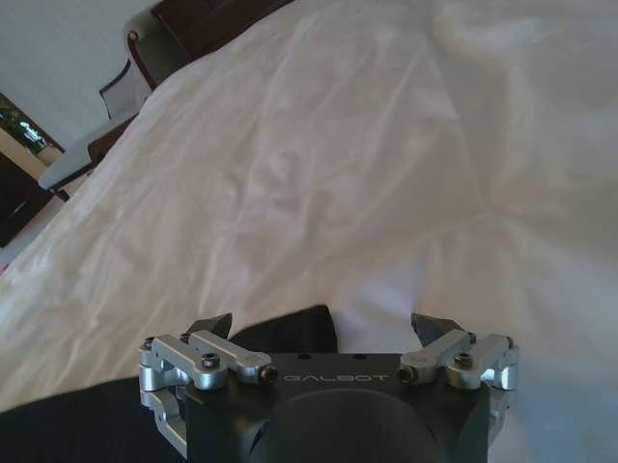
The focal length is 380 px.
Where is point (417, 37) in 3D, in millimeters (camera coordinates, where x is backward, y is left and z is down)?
(-478, -144, -252)

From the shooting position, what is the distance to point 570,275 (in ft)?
0.59

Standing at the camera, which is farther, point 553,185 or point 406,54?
point 406,54

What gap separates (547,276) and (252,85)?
0.66 meters

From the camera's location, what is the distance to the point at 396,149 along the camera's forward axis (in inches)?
13.80

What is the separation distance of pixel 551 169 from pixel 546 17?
19.7cm

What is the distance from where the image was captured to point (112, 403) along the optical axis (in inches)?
11.81

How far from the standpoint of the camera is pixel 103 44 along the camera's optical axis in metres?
3.28

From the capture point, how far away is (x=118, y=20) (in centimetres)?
313.0

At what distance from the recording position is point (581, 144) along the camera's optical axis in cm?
24.5

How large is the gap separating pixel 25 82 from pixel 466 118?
454.9 centimetres

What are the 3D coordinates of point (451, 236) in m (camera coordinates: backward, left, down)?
(-0.240, -0.093, 0.001)

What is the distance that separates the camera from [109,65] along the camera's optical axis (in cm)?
340.1

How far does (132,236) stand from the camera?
0.53 m

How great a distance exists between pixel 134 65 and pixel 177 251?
271.0 centimetres

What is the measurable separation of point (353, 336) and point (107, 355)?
0.896ft

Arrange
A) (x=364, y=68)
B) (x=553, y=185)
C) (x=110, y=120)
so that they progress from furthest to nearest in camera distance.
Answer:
(x=110, y=120), (x=364, y=68), (x=553, y=185)

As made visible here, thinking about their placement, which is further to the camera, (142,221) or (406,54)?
(142,221)

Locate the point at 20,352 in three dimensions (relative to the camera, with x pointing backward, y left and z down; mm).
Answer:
(-459, 349, 145)

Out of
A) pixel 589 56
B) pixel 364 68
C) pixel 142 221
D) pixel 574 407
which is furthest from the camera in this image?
pixel 142 221

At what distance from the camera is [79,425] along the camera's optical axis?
0.29 meters

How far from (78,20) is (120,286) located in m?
3.70

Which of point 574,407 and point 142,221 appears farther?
point 142,221
